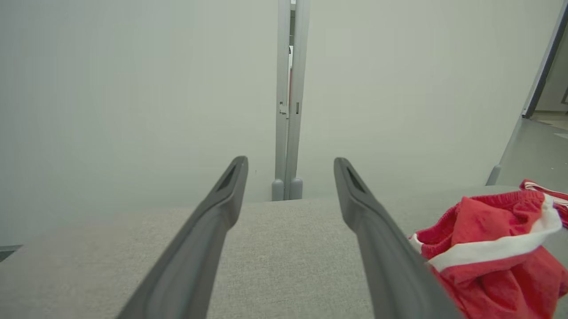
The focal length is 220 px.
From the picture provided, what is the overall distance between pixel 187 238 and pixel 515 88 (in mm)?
1217

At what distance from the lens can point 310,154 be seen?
2.401ft

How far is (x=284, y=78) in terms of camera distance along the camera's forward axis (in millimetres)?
616

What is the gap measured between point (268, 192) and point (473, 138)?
0.846 metres

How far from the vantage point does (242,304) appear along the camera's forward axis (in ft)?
0.751

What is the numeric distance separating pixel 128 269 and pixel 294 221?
9.25 inches

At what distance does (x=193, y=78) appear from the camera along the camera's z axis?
567 mm

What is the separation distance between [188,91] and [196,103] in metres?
0.036

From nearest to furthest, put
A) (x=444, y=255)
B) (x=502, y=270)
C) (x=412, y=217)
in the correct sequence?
(x=502, y=270) < (x=444, y=255) < (x=412, y=217)

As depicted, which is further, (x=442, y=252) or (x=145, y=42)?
(x=145, y=42)

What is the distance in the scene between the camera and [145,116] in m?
0.579

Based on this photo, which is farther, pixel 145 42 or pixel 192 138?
pixel 192 138

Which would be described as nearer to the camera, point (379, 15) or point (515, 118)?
point (379, 15)

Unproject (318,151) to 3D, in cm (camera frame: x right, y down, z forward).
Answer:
(11.8, -0.6, 73.1)

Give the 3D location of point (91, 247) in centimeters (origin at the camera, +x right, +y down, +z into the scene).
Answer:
(-27.2, 13.4, 29.3)

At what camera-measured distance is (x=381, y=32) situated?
616 millimetres

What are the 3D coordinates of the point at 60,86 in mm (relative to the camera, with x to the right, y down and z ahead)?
(-552, -164, 507)

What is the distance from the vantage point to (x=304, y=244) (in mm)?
309

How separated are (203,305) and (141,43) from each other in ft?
2.089

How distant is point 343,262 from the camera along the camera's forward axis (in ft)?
0.926

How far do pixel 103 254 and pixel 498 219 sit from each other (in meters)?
0.478

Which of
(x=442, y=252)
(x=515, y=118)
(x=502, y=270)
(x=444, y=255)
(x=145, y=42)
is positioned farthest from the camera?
(x=515, y=118)

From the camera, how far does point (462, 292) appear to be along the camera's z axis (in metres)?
0.218
